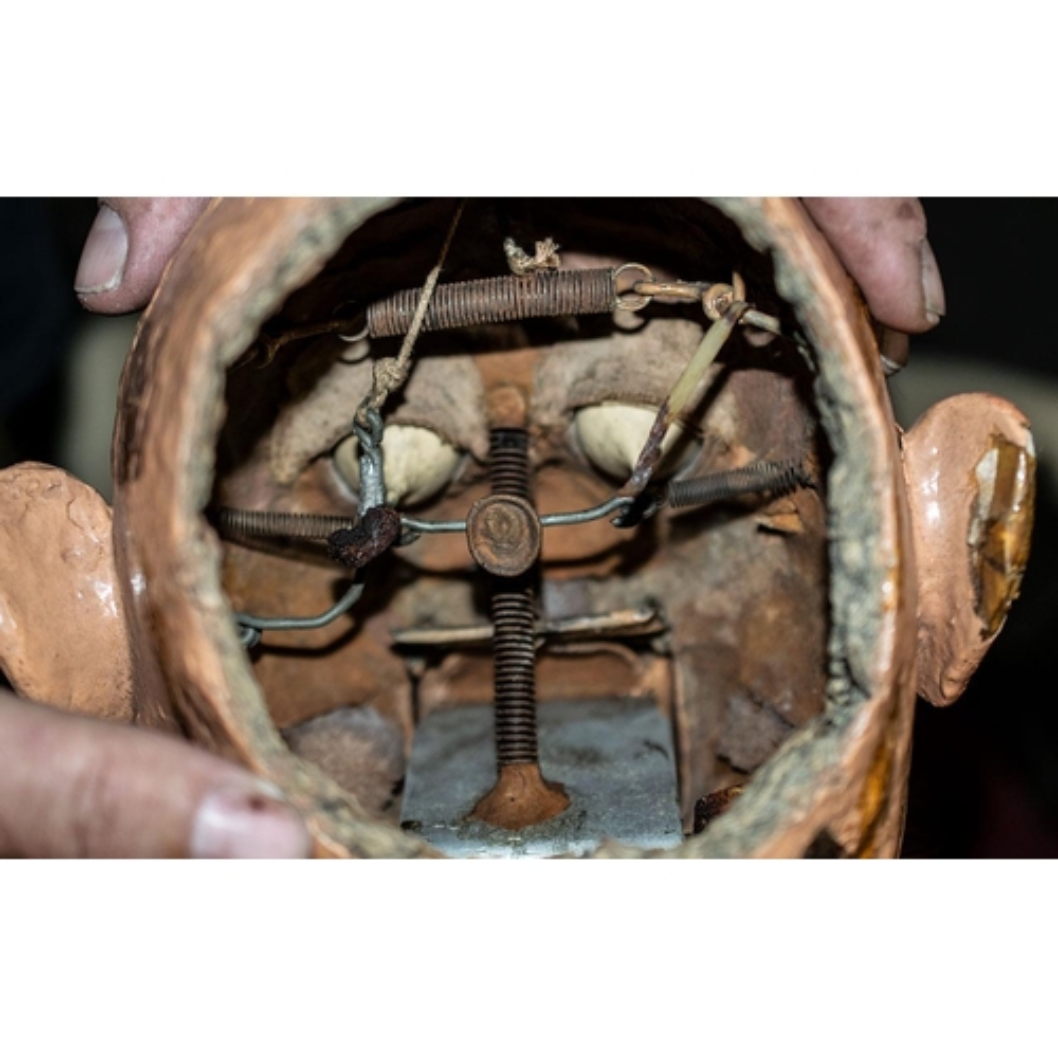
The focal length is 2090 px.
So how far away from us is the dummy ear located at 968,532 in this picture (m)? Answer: 0.34 m, roughly.
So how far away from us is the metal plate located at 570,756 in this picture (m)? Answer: 0.41 m, roughly.
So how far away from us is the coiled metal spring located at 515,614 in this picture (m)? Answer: 0.40 m, roughly.
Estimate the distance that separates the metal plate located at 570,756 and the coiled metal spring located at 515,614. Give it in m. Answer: The distance is about 0.03 m.
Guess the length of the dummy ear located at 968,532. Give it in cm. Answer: About 5 cm, I think.
